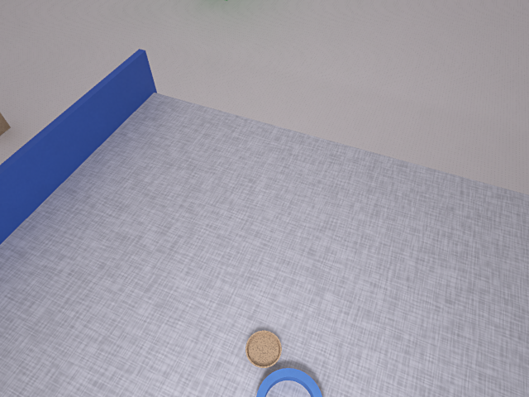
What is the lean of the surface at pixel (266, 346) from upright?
~90°.
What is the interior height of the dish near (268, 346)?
~0.9 centimeters.
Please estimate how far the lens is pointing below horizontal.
~51°.
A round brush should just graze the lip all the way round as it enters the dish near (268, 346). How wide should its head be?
~5.5 centimeters.
